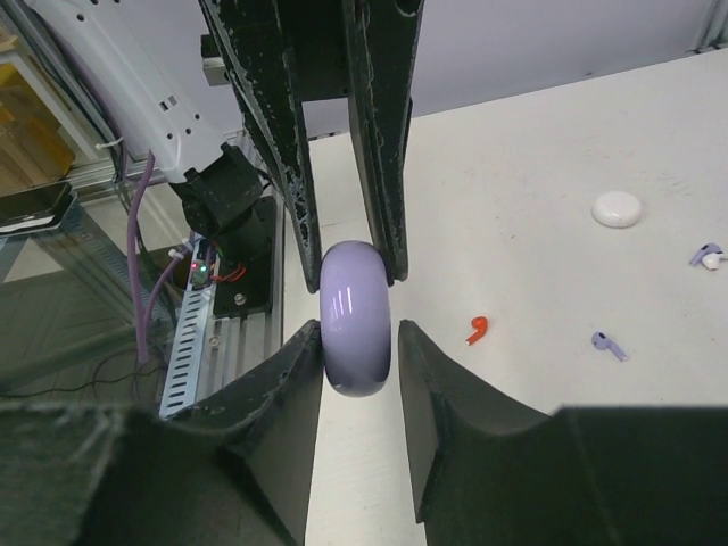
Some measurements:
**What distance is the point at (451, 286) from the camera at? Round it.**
19 inches from the camera.

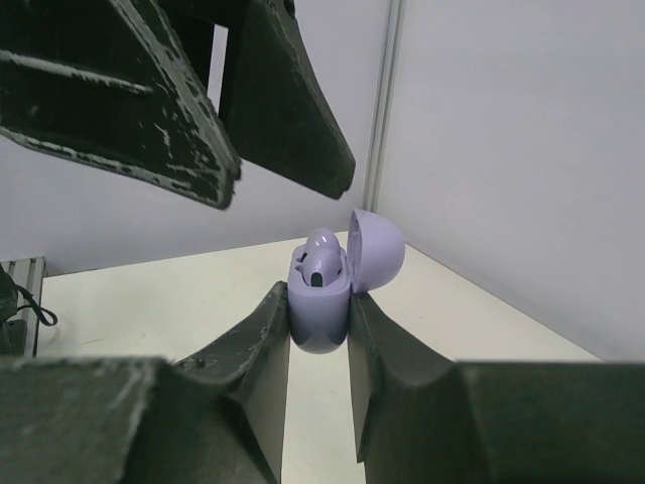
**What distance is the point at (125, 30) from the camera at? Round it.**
4 inches from the camera.

